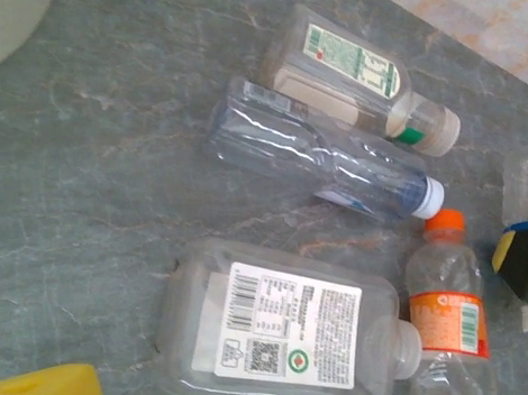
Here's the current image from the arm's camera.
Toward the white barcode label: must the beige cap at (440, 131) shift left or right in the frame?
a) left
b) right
a) left
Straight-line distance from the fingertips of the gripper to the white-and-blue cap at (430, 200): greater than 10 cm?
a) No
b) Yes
b) Yes
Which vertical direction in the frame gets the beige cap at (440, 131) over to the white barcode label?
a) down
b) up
a) down
